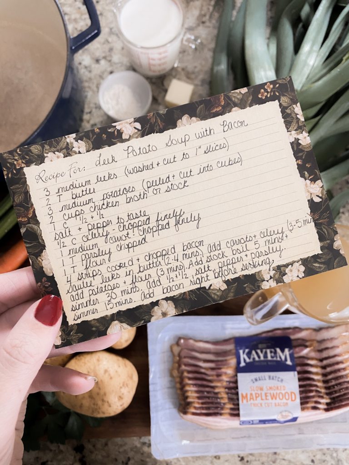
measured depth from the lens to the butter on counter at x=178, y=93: 58 centimeters
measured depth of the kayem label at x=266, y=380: 55 centimeters
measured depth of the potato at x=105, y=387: 54 centimeters
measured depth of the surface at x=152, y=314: 42 centimeters
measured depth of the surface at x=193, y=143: 42 centimeters
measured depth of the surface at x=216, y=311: 58 centimeters
